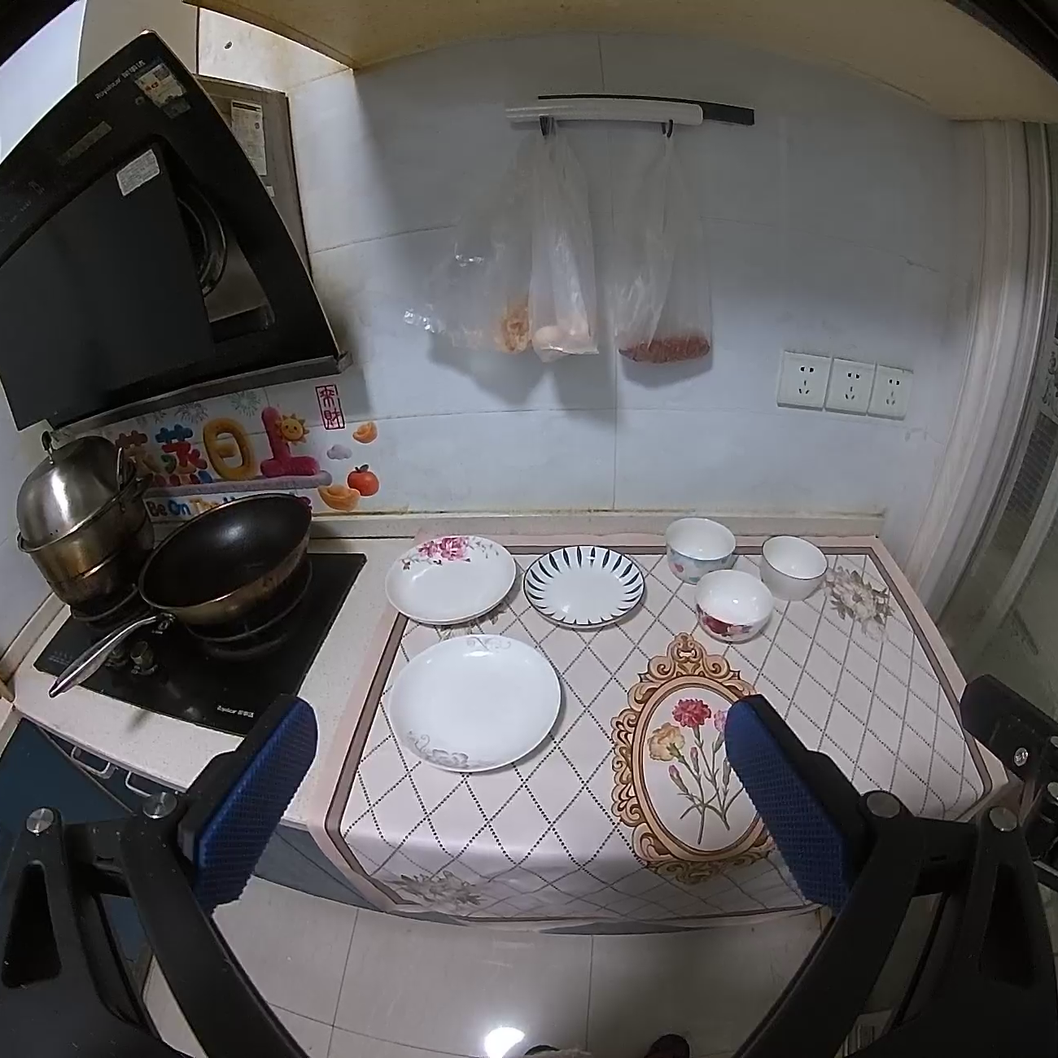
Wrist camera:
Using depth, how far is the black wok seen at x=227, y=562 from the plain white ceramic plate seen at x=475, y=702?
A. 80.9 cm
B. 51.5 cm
B.
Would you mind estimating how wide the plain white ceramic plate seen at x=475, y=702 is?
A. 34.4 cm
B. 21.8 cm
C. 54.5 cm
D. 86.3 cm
B.
